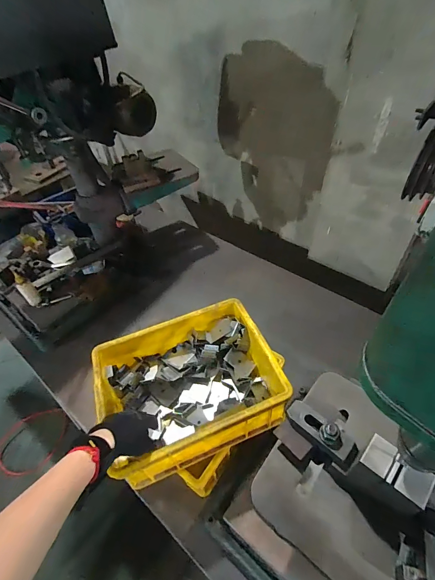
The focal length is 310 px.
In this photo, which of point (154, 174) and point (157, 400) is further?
point (154, 174)

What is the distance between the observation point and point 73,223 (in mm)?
1140

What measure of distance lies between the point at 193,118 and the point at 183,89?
120mm

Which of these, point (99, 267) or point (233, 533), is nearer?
point (233, 533)

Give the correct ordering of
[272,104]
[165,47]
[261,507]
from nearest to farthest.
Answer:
[261,507] < [272,104] < [165,47]

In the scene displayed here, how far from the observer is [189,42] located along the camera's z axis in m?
1.229

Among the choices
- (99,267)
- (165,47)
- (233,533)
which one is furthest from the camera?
(165,47)

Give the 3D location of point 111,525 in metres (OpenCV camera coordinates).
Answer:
(-0.419, 0.935, 1.238)

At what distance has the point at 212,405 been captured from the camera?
65.7cm

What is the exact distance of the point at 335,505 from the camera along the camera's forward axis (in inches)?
16.21

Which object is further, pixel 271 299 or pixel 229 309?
pixel 271 299

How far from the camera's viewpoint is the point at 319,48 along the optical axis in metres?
0.962

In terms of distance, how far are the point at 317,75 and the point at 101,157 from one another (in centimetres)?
157.9

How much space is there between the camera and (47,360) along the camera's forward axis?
36.36 inches

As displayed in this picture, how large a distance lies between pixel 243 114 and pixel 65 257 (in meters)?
0.882

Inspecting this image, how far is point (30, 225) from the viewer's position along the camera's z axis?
125.5cm

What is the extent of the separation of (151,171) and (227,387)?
752mm

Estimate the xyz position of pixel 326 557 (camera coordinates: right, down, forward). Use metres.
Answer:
(0.135, 0.331, 0.386)

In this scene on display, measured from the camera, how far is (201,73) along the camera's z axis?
1264 mm

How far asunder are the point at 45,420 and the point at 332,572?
132.3cm

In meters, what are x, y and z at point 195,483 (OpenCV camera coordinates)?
(-0.042, 0.359, 0.579)

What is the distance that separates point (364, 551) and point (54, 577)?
50.66 inches

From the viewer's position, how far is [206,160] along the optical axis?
1.548 meters
